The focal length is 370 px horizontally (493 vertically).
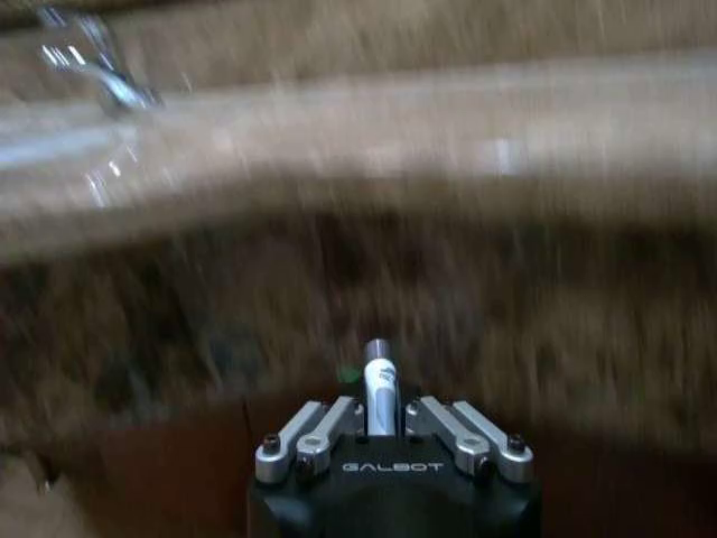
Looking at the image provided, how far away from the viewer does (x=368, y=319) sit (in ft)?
1.145

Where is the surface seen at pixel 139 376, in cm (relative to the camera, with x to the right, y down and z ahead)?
(-24.6, 8.3, 40.6)

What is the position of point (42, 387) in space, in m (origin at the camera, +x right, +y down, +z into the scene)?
(-0.350, 0.091, 0.400)

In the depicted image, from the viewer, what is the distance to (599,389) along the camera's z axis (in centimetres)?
31.0

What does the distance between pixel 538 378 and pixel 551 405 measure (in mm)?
29

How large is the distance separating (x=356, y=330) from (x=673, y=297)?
254 millimetres

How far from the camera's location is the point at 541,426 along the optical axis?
0.345 metres

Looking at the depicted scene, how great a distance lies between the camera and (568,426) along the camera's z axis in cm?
33.1

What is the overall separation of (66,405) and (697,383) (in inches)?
24.36

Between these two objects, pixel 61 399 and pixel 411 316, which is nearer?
pixel 411 316

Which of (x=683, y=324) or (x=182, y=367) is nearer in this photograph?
(x=683, y=324)

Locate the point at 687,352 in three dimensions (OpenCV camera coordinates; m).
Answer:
(0.252, 0.044, 0.278)

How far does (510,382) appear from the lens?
1.088ft

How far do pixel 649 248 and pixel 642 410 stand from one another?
11.5 centimetres

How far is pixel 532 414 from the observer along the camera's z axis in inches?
13.36

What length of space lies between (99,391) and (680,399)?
567mm

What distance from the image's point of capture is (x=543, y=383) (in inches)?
12.62

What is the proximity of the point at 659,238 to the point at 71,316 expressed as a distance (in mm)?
510

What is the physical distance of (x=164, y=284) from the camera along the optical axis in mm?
358

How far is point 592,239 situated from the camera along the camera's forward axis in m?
0.264
